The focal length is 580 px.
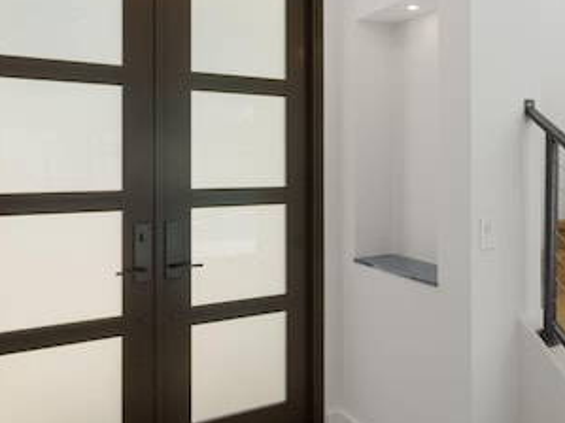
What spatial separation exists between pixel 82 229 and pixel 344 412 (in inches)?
62.4

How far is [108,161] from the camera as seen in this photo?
2.68m

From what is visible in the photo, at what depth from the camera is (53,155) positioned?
2603 millimetres

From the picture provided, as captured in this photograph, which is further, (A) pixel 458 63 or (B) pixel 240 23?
(B) pixel 240 23

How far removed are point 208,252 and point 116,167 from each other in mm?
576

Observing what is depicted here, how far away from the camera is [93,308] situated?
272 cm

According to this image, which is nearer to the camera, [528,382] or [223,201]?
[528,382]

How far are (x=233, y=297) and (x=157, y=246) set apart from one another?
17.9 inches

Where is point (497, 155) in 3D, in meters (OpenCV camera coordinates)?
(0.84, -0.22, 2.16)

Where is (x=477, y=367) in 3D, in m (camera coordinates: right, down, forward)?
(0.74, 0.59, 2.17)

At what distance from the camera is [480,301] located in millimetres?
2160

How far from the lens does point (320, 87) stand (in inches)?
118

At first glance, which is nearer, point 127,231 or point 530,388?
point 530,388

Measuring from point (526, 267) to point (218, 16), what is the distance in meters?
1.83

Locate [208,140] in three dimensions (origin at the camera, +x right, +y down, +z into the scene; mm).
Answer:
(-333, -346, 2871)

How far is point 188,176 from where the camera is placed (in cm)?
282

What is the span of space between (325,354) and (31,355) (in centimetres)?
133

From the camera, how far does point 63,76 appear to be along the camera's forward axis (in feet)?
8.42

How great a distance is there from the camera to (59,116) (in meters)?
2.60

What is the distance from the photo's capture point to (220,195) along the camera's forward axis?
289cm

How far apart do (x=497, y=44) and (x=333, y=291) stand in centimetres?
157
